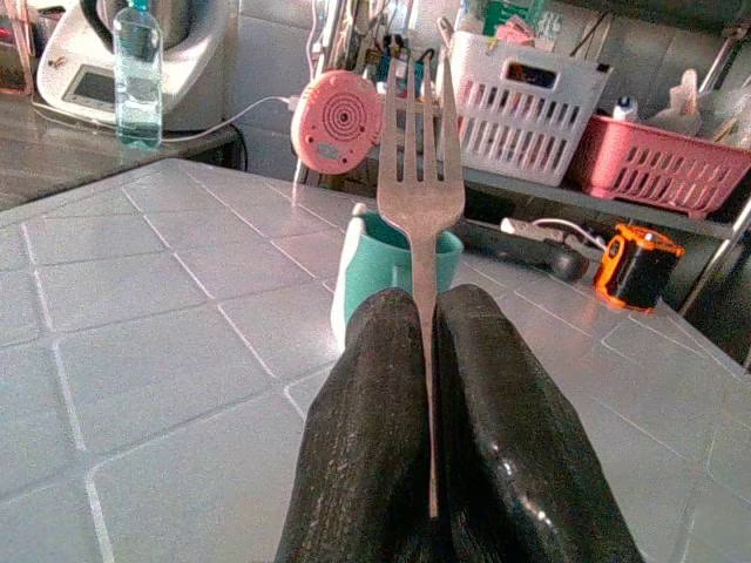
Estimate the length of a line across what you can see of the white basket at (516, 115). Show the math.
Physical size: about 18.6 cm
Edge pixels: (503, 173), (532, 49)
Apparent size = sqrt((532 - 503)^2 + (173 - 49)^2) = 127 px
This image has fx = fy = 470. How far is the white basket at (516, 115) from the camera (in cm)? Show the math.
Distance from the camera = focal length * physical size / apparent size = 470 * 18.6 / 127 = 68.8 cm
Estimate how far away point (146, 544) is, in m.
0.186
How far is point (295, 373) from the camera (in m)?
0.311
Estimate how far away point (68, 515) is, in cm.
19.0
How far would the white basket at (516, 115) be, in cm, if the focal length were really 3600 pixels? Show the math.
Distance from the camera = focal length * physical size / apparent size = 3600 * 18.6 / 127 = 527.2 cm
